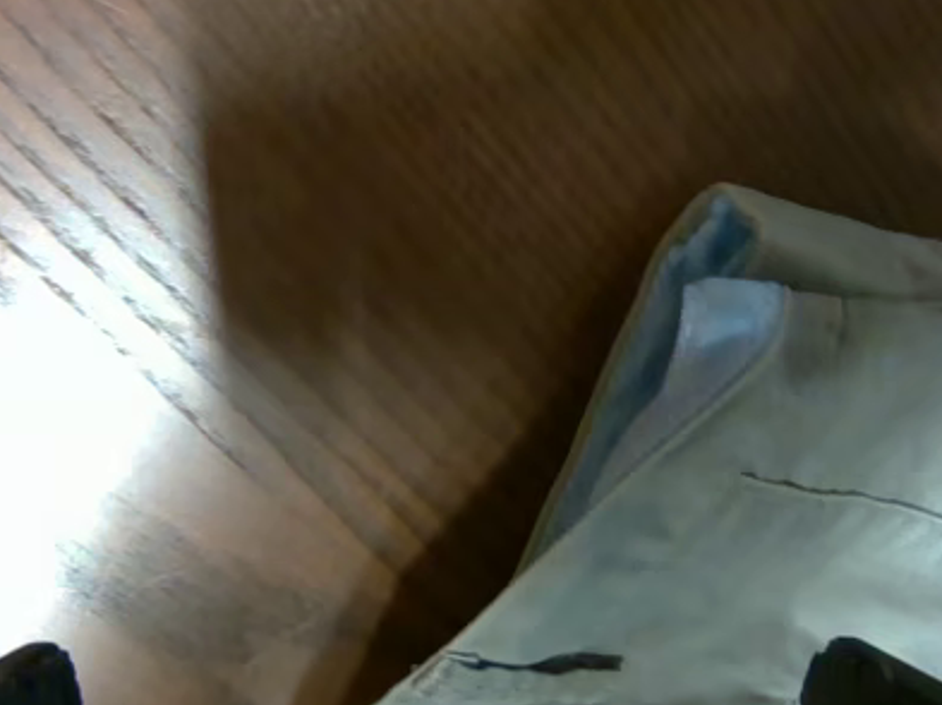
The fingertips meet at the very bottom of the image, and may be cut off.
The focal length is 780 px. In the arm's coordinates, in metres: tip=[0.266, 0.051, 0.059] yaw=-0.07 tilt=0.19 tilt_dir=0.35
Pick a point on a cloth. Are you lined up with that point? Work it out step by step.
Cloth: at (895, 425)
Going straight down, the gripper lands at: (378, 438)
Gap right in the picture ≈ 0.118 m
Gap up in the picture ≈ -0.003 m
Picture right, in the arm's axes = (cos(yaw), sin(yaw)) = (cos(-0.07), sin(-0.07)) = (0.998, -0.070)
Picture up, in the arm's axes = (-sin(yaw), cos(yaw)) = (0.070, 0.998)
Move = gap right × picture right + gap up × picture up = 0.118 × (0.998, -0.070) + (-0.003) × (0.070, 0.998) = (0.118, -0.011) m
New position = tip + move = (0.266, 0.051) + (0.118, -0.011) = (0.384, 0.040) m
Distance to move = √(0.118² + (-0.011)²) = 0.119 m
Lined up (within 0.02 m)? 0.119 ≥ 0.02, so no
